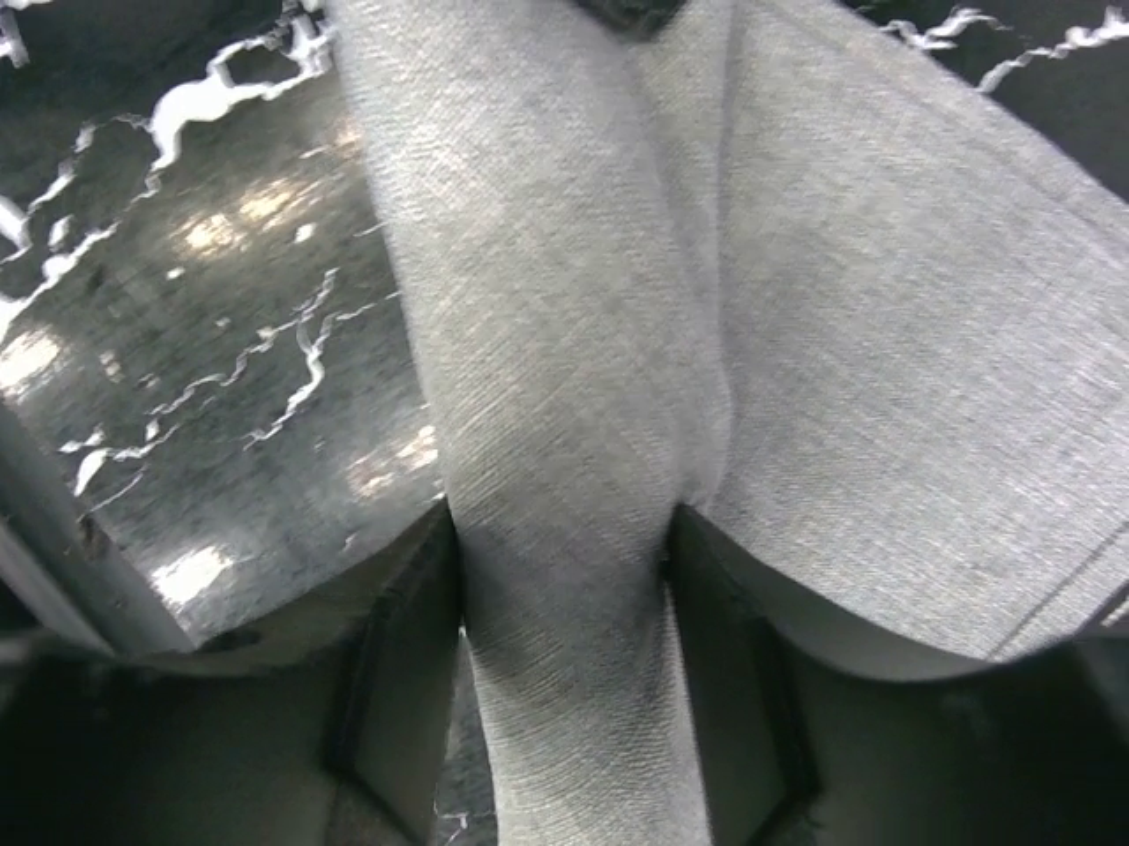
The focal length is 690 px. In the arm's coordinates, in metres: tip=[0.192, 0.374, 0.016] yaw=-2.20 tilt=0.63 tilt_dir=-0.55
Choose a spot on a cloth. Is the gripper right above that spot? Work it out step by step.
Cloth: pixel (743, 268)
Spot straight below the gripper: (563, 520)
Error right in the image ≈ 0.037 m
Error up in the image ≈ 0.053 m
Image right, in the arm's axes = (cos(yaw), sin(yaw)) = (cos(-2.20), sin(-2.20)) = (-0.589, -0.808)
Image up, in the arm's axes = (-sin(yaw), cos(yaw)) = (0.808, -0.589)
Move = error right × image right + error up × image up = 0.037 × (-0.589, -0.808) + 0.053 × (0.808, -0.589) = (0.021, -0.061) m
Goal = tip + move = (0.192, 0.374) + (0.021, -0.061) = (0.213, 0.313) m
Distance to move = √(0.021² + (-0.061)²) = 0.065 m
Lined up (within 0.02 m)? 0.065 ≥ 0.02, so no
